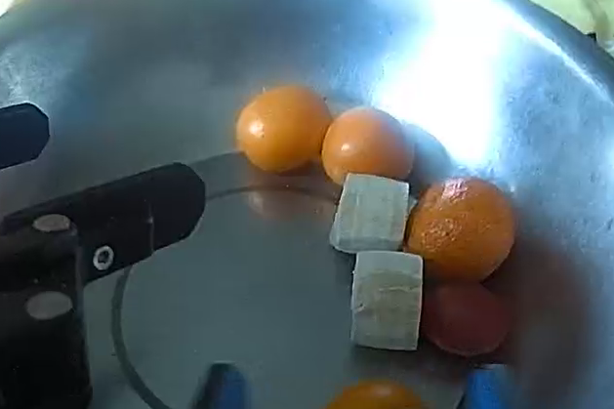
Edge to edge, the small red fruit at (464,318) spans 33 millimeters.
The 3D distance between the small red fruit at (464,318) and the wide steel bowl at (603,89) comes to 96 millimeters.
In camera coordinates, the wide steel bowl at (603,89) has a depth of 196 millimeters.
